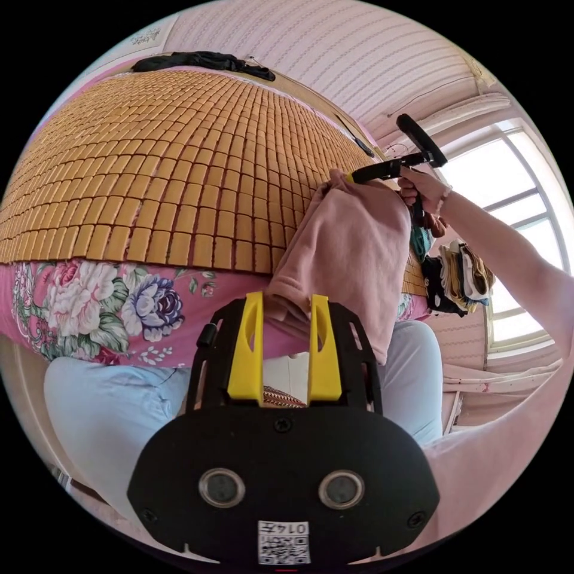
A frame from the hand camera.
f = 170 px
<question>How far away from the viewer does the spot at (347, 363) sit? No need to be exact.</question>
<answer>7 cm</answer>
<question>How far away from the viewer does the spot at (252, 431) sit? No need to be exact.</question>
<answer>4 cm</answer>
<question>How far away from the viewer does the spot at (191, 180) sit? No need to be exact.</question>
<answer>18 cm</answer>
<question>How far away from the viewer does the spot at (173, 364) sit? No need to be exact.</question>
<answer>16 cm</answer>
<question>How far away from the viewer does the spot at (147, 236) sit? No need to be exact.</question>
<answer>14 cm</answer>
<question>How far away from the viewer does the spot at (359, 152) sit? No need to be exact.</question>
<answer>67 cm</answer>
